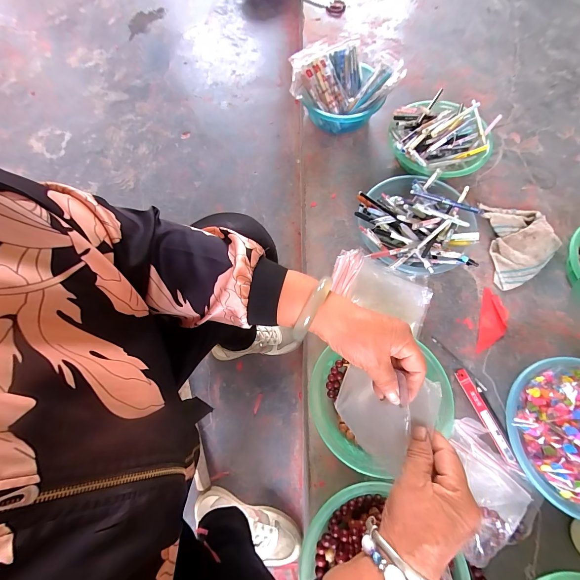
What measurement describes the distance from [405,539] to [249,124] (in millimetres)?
1183

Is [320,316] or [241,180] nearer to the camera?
[320,316]

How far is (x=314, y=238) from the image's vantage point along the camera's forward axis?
26.68 inches

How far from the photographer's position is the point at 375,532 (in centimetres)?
23.0

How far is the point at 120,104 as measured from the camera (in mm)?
1110

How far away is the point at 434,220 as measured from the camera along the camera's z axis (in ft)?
1.85

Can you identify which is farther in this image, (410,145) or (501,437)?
(410,145)

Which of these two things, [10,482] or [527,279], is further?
[527,279]

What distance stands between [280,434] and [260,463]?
0.08 metres

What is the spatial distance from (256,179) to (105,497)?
91.4 centimetres

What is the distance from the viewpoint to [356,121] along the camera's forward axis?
0.71m

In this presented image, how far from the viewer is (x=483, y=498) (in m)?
0.45

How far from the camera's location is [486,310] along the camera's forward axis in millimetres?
592

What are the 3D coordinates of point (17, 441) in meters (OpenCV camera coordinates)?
(-0.142, 0.079, 0.146)

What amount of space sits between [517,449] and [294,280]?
50.3 centimetres

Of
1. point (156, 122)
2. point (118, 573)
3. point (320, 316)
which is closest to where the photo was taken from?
point (118, 573)

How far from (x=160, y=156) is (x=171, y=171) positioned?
96 mm

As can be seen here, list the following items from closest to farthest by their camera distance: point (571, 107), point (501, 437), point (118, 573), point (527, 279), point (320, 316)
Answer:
point (118, 573)
point (320, 316)
point (501, 437)
point (527, 279)
point (571, 107)

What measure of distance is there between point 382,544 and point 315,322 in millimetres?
183

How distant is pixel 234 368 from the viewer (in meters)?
0.75

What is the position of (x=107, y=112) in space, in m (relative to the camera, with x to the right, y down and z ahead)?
(-0.726, -0.707, 1.117)

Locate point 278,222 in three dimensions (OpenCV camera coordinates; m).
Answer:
(-0.037, -0.223, 0.922)

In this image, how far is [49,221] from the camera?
0.603ft
